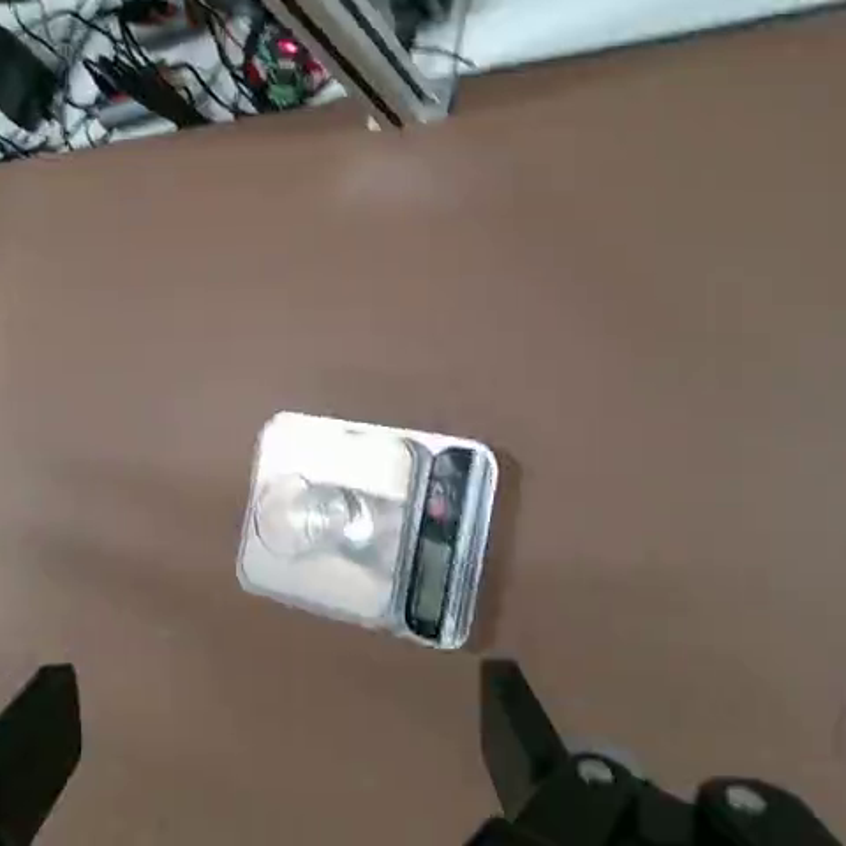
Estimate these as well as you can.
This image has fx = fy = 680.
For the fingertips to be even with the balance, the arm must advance 0.34 metres.
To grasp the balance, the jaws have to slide right.
